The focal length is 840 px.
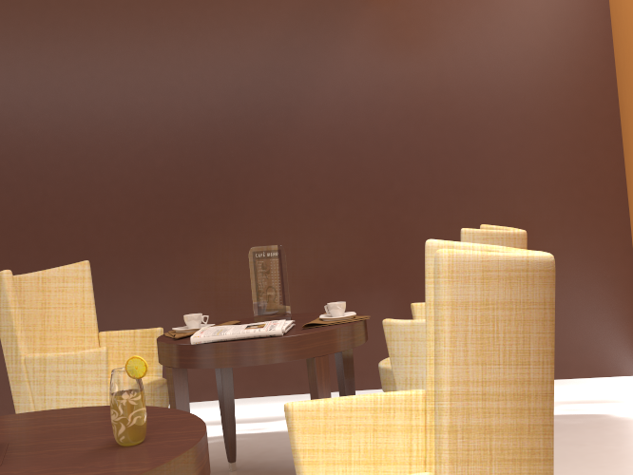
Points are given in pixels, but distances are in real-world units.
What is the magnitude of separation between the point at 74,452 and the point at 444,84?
3.60 m

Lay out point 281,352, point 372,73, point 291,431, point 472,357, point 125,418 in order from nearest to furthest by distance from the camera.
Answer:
1. point 472,357
2. point 125,418
3. point 291,431
4. point 281,352
5. point 372,73

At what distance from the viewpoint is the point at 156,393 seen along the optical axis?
11.8 ft

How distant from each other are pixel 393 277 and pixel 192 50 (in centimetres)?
182

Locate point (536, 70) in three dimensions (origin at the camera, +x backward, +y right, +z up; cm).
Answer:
(-466, 124, 94)

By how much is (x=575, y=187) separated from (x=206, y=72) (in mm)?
2265

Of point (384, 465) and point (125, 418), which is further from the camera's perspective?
point (384, 465)

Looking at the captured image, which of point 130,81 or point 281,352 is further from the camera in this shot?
point 130,81

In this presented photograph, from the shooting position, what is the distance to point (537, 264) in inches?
53.7

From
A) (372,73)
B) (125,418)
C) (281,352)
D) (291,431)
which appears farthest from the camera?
(372,73)

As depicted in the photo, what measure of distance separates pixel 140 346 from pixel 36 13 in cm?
236

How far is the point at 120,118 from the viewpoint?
16.9 feet

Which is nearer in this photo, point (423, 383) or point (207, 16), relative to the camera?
point (423, 383)

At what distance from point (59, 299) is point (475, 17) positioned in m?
2.71

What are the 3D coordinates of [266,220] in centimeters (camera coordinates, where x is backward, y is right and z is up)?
(-504, -30, 10)

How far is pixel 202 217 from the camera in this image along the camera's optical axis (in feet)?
16.7

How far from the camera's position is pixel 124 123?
16.9 ft

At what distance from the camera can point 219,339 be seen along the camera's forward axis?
10.4 ft

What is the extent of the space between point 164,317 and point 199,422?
3385 millimetres

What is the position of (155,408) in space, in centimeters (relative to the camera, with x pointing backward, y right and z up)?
(-201, -38, -40)

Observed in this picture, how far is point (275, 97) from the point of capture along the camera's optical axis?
502cm

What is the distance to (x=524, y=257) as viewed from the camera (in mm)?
1329

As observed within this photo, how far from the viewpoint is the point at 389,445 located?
1.92m
